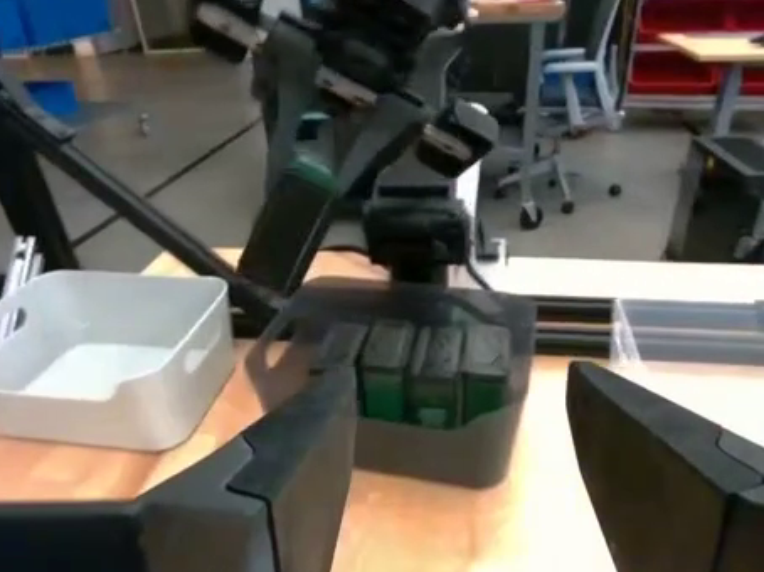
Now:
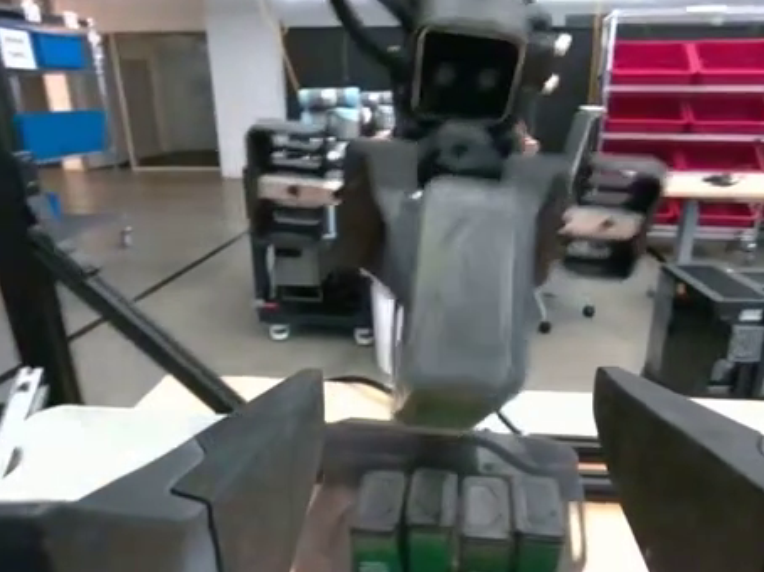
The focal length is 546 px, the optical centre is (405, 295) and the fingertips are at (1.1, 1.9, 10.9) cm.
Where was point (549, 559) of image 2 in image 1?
[491, 395]
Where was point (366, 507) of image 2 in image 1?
[326, 352]
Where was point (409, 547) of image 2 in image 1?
[365, 386]
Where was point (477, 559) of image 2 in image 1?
[427, 396]
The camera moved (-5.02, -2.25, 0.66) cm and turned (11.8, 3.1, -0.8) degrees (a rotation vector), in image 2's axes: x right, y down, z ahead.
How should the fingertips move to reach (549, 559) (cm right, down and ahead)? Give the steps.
Match in image 1: (491, 395)
Lens distortion: small
With the camera's turn undone = (491, 395) rotated by (-11.8, -3.1, 0.8) degrees = (463, 517)
Disparity in x = 463 − 549 = -86 px
Pixels from centre = 463 − 405 = 58 px
Depth = (focal length × move right − pixels from centre × move ahead) ÷ disparity = (546 × (-5.02) − 58 × 0.66) ÷ (-86) = (-2740.92 − 38.28) ÷ (-86) = -2779.2 ÷ (-86) = 32.3 cm
Right of the camera ≈ 8.6 cm
Down from the camera ≈ 15.8 cm
From the fingertips = (right, down, depth) − fingertips = (8.6, 15.8, 32.3) − (1.1, 1.9, 10.9) = (7.5, 13.9, 21.4) cm
Is that point where the fingertips would close? no
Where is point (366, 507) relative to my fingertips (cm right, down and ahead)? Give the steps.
Match in image 1: (326, 352)
Lens distortion: small
With the camera's turn undone = (326, 352) rotated by (-11.8, -3.1, 0.8) degrees = (290, 470)
Disparity in x = 290 − 366 = -76 px
Pixels from centre = 290 − 405 = -115 px
Depth = (focal length × move right − pixels from centre × move ahead) ÷ disparity = (546 × (-5.02) − (-115) × 0.66) ÷ (-76) = (-2740.92 − (-75.9)) ÷ (-76) = -2665.02 ÷ (-76) = 35.1 cm
Right of the camera = (x − centre x) × depth ÷ focal length = (366 − 405) × 35.1 ÷ 546 = -2.5 cm
Down from the camera = (y − centre y) × depth ÷ focal length = (507 − 295) × 35.1 ÷ 546 = 13.6 cm
From the fingertips = (right, down, depth) − fingertips = (-2.5, 13.6, 35.1) − (1.1, 1.9, 10.9) = (-3.6, 11.7, 24.2) cm
Is that point where the fingertips would close? no
